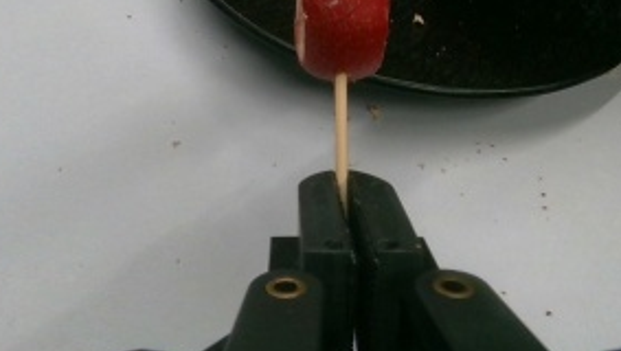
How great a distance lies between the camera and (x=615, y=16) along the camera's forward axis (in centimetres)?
19.4

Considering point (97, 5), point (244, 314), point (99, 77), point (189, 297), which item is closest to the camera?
point (244, 314)

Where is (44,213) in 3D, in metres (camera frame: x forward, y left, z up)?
(0.140, 0.080, -0.012)

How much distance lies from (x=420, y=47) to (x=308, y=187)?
10.2 centimetres

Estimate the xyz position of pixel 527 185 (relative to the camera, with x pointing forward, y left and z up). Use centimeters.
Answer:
(16.6, -7.4, -0.3)

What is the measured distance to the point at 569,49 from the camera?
181mm

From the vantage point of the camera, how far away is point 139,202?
0.146m

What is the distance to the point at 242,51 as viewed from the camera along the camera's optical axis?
18.8cm

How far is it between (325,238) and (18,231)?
10.4 centimetres

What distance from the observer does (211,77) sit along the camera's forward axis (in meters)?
0.178

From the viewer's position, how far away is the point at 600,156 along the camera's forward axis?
0.177 meters

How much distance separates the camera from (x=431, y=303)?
0.067 meters

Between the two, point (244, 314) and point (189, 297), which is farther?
point (189, 297)

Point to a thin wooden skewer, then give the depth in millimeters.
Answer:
[341, 132], 105 millimeters

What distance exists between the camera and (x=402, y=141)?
0.559 ft

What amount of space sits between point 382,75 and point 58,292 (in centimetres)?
11.6

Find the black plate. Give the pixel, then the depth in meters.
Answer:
(532, 20), 0.198 meters

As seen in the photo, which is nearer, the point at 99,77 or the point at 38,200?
the point at 38,200

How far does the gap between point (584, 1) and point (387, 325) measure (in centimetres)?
19.0
